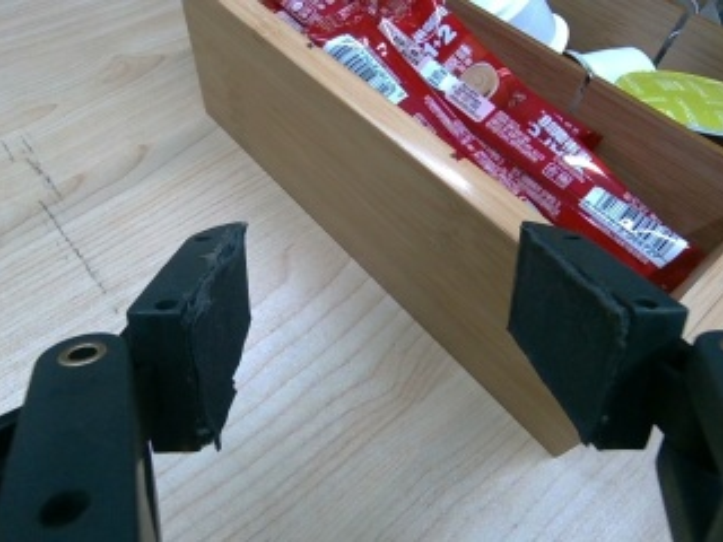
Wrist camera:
As far as I can tell, the red sachets seen at (502, 111) are 17.9 cm from the camera.
The distance from the camera to the spot at (96, 127) is 24.5 cm.
The camera is separated from the spot at (193, 321) by 7.5 cm.
The vector from the red sachets seen at (502, 111) to the spot at (636, 403) has a length of 12.8 cm.
The distance from the camera to the spot at (64, 129) comes out to 24.3 cm.
The range from the camera to the spot at (559, 497) is 16.4 cm.
